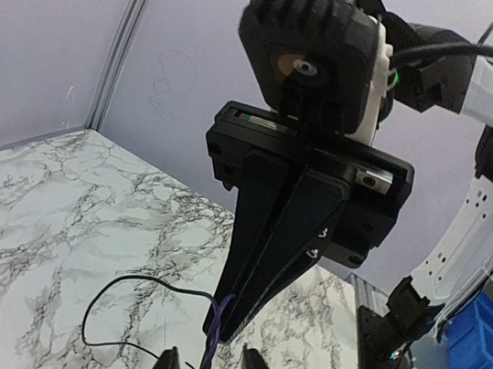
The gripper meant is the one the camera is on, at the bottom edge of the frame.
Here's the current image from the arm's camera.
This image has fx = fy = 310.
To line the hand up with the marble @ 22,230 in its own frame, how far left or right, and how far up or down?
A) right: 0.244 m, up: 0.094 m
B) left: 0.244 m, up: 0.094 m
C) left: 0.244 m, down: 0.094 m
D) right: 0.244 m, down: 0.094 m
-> C
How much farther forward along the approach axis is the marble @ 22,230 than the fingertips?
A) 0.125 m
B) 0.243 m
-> B
